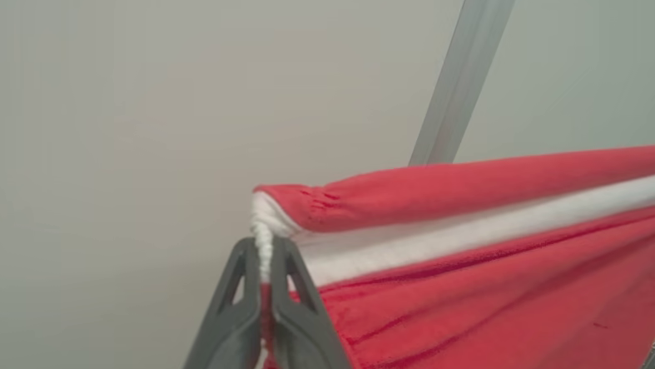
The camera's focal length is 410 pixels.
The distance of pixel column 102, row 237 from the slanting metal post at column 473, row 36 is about 367 mm.
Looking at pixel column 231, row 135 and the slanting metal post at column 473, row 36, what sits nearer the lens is pixel column 231, row 135.
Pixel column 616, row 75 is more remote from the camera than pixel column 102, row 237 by 236 mm.
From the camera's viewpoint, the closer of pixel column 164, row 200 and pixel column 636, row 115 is pixel column 164, row 200.
